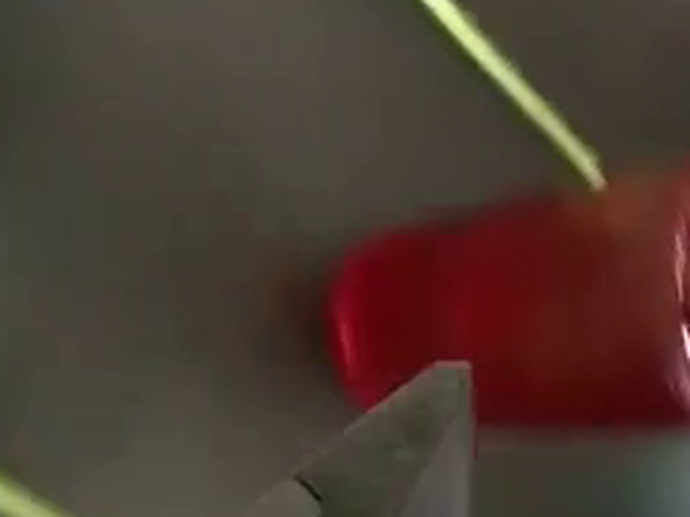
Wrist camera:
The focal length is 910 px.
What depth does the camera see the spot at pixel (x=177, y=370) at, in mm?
Approximately 215 mm.
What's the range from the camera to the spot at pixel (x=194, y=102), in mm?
That's 223 mm.
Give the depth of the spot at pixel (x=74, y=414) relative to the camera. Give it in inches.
That's 8.0 in.
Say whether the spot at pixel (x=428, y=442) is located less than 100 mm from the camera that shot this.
Yes
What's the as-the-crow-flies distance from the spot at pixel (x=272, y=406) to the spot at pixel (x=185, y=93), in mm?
About 77 mm.
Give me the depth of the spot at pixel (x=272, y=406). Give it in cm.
22.6 cm.
